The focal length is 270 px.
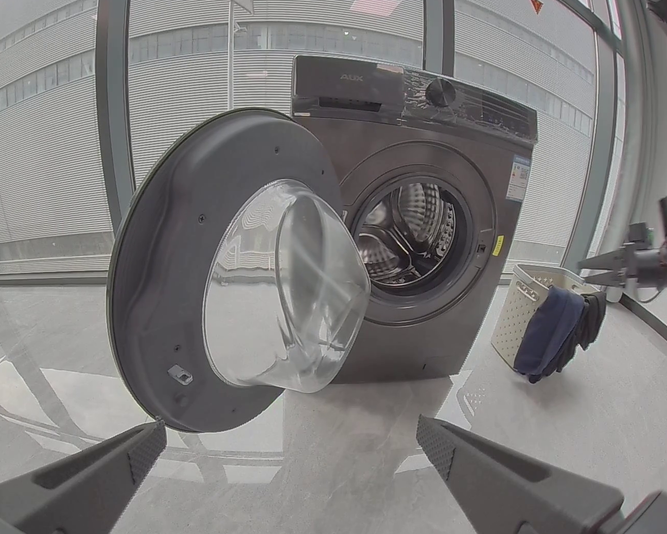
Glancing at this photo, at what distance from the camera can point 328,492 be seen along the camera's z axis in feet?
1.587

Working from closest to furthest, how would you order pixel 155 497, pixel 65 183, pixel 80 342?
1. pixel 155 497
2. pixel 80 342
3. pixel 65 183

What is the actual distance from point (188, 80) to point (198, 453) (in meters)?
1.434

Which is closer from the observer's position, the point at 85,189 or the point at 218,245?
the point at 218,245

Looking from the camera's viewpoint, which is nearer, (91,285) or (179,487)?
(179,487)

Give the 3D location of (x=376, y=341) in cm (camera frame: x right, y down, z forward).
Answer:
(12.4, 20.3, 73.1)

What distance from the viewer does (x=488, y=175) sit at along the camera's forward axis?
23.11 inches

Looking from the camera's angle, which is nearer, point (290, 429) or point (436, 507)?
point (436, 507)

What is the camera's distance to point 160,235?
0.616 feet

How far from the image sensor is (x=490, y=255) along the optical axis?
680 mm

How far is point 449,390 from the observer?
2.689 feet

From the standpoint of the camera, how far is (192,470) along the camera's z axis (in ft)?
1.515

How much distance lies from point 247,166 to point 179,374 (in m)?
0.219

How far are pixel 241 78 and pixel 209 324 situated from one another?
3.994ft

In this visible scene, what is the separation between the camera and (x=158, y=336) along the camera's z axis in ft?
0.644

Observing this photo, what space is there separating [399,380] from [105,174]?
4.801ft

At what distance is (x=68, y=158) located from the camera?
91.5cm

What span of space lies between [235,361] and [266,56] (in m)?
1.282

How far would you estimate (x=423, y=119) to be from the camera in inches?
20.11

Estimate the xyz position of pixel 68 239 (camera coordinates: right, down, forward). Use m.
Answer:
(-1.479, -0.196, 1.064)

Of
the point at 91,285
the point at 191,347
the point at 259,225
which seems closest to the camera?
the point at 191,347

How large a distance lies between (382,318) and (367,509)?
1.522 feet

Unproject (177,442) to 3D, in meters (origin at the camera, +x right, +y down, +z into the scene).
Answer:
(-0.383, 0.445, 0.518)
